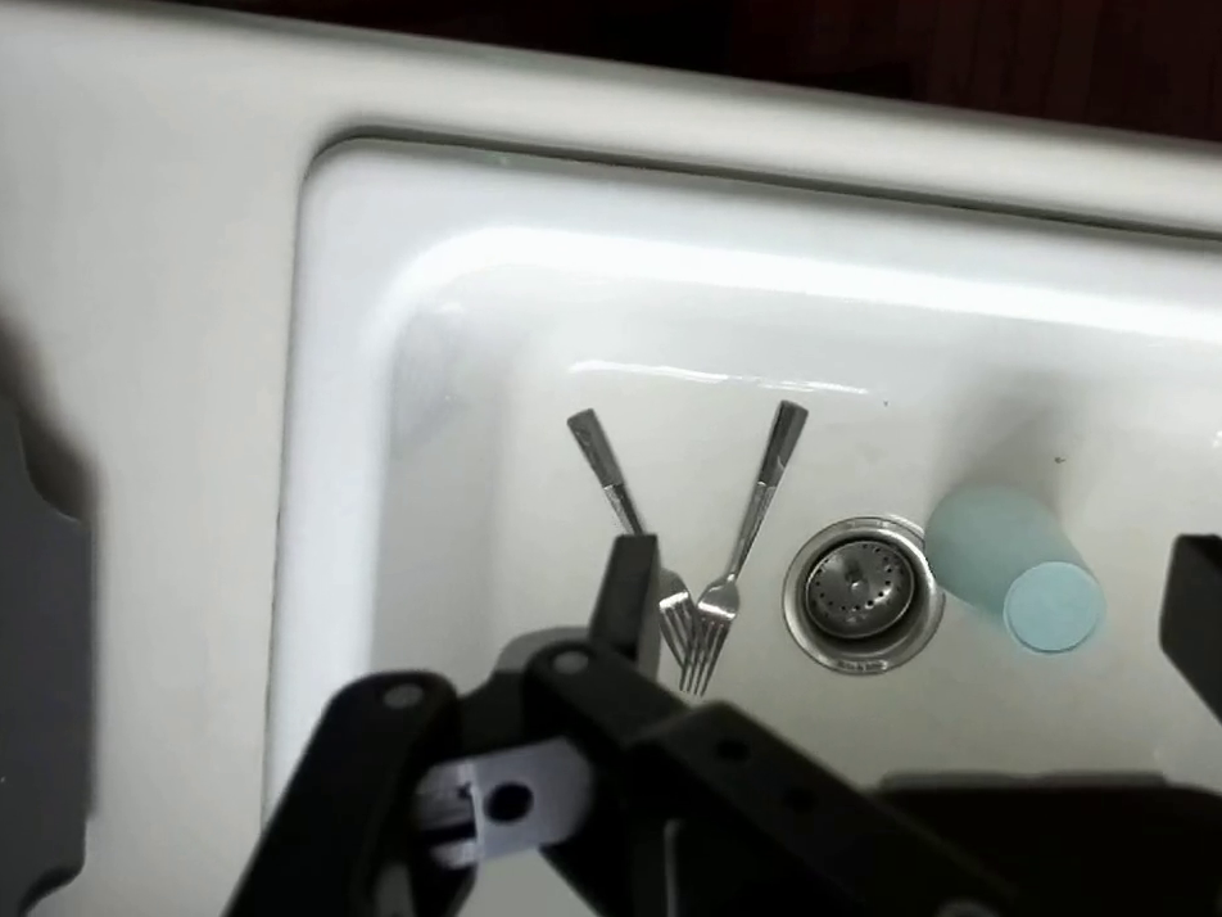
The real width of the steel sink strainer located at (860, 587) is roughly 4.3 in.
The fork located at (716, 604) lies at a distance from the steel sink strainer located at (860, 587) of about 4.2 in.
